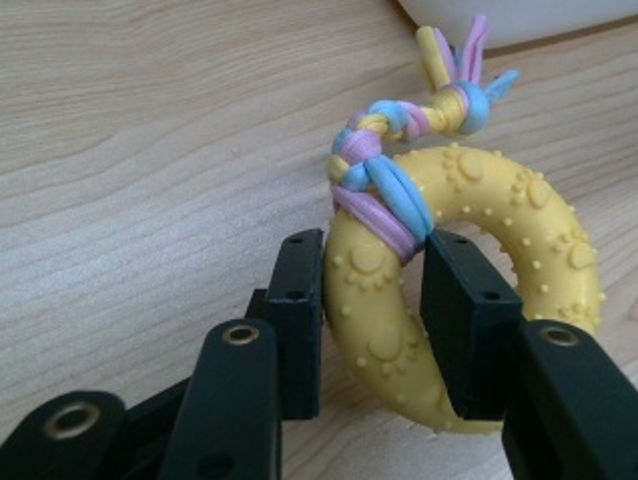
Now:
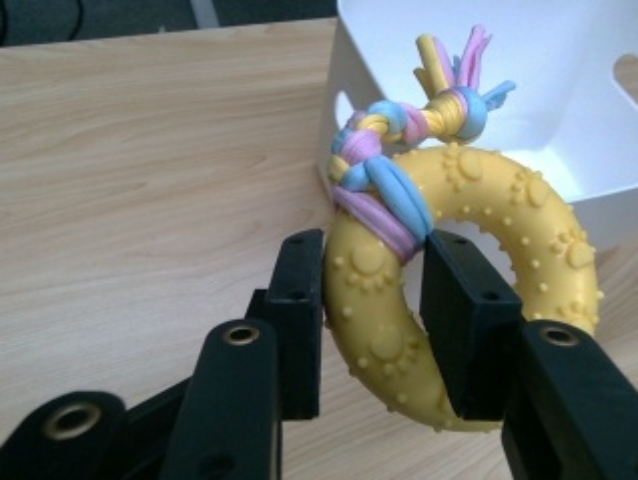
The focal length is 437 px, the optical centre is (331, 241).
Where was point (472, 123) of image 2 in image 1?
moved
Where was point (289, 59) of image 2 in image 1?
out of view
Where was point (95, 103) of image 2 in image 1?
out of view
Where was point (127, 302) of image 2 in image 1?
out of view
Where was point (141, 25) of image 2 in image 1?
out of view
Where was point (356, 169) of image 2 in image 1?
moved
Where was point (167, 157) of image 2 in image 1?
out of view
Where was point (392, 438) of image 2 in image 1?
hidden
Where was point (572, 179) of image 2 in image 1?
out of view
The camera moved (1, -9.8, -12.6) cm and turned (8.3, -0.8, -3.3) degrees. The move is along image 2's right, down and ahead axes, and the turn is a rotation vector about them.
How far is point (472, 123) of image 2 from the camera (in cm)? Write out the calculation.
Same point in image 1: it moved, so can't triangulate
Depth ≈ 13.9 cm
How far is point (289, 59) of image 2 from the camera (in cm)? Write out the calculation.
Same point in image 1: out of view, so can't triangulate
Depth ≈ 43.9 cm
